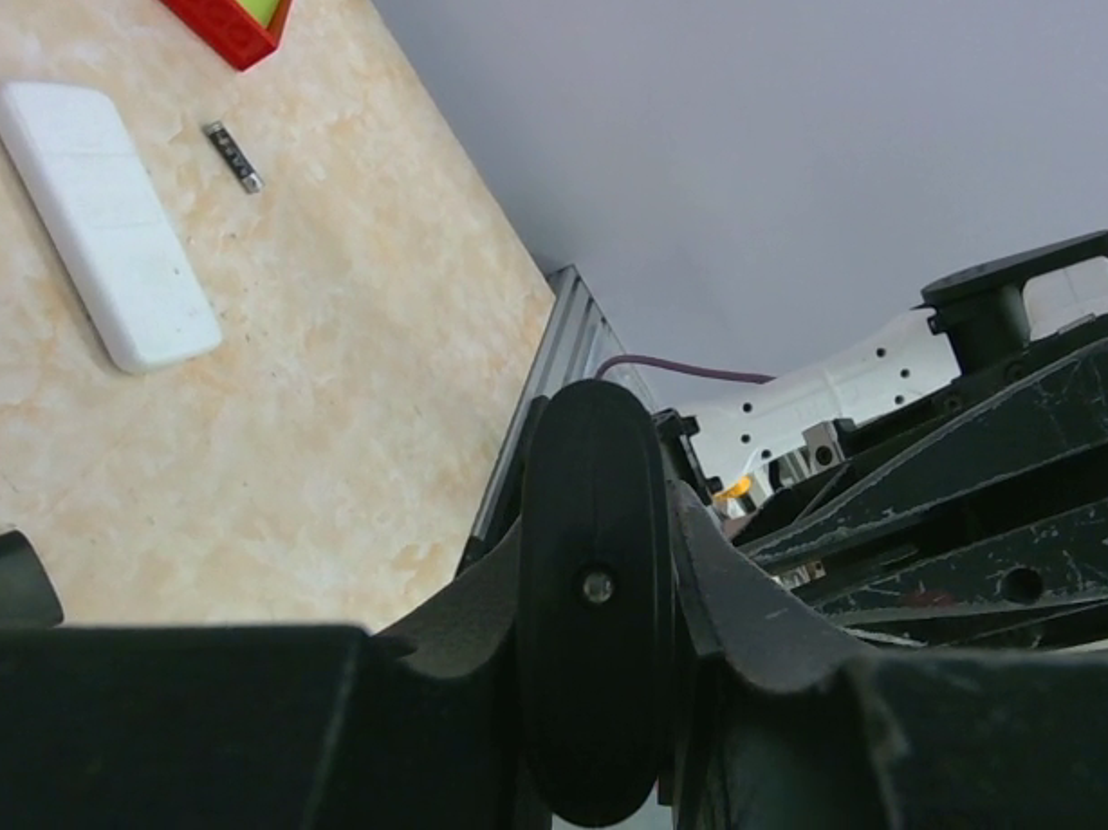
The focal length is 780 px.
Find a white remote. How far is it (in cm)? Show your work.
Pixel: (60, 125)
Opposite edges: (38, 83), (178, 361)
Span in the image = sqrt((178 - 38)^2 + (361 - 83)^2) = 311 px
True span: about 13.3 cm
Distance from the camera = focal length * true span / span in the image = 780 * 13.3 / 311 = 33.4 cm
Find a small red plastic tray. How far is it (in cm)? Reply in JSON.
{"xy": [240, 44], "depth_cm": 46.5}
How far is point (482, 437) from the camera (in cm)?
60.6
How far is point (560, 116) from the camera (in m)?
0.745
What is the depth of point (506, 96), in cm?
73.9
